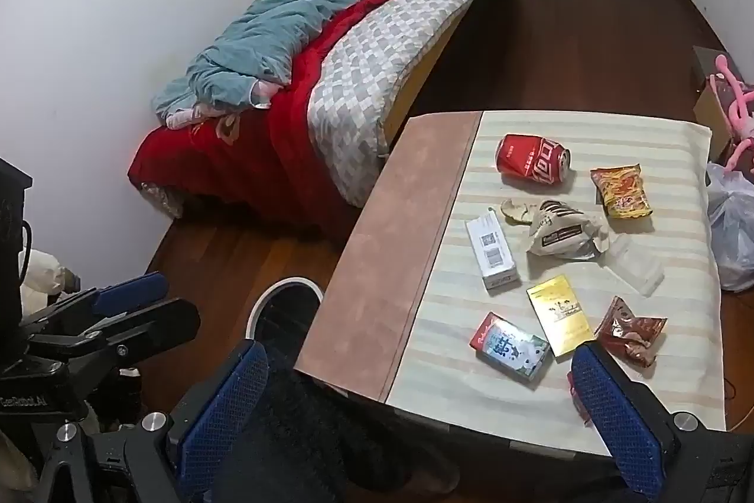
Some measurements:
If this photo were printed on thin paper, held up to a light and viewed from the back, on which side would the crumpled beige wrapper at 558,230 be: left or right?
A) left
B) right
A
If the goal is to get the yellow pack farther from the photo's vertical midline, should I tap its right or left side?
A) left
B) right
A
